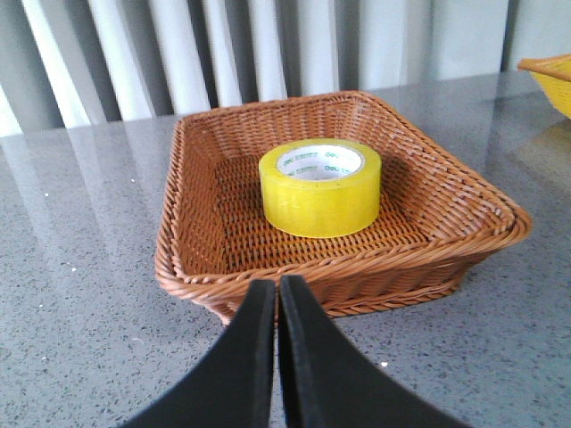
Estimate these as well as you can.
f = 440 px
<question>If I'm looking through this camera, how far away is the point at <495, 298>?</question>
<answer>Around 12.4 in</answer>
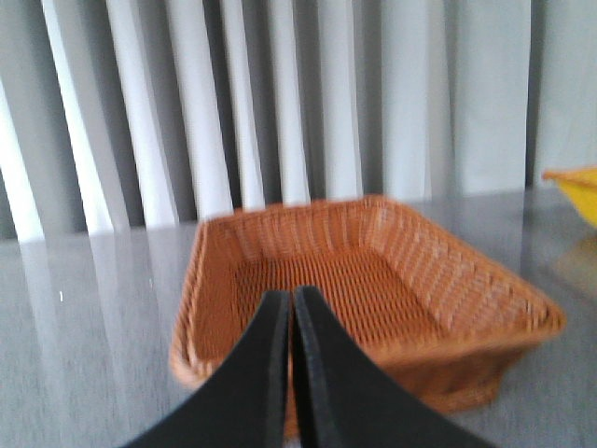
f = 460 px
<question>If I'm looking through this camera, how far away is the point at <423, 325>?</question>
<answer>Around 15.1 in</answer>
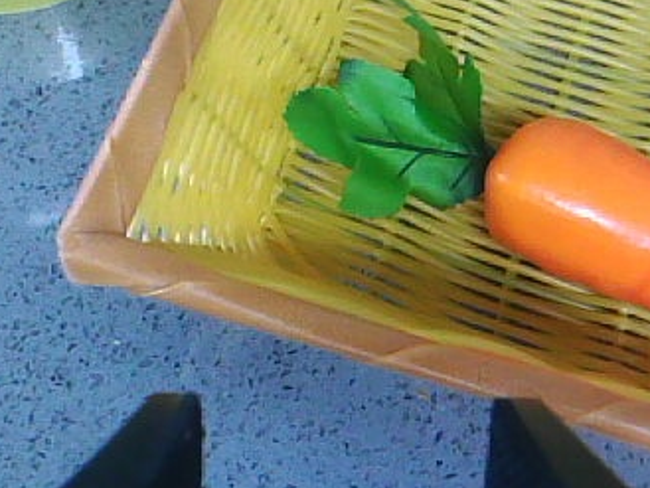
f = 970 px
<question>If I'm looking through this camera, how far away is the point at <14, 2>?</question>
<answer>Around 13.4 in</answer>
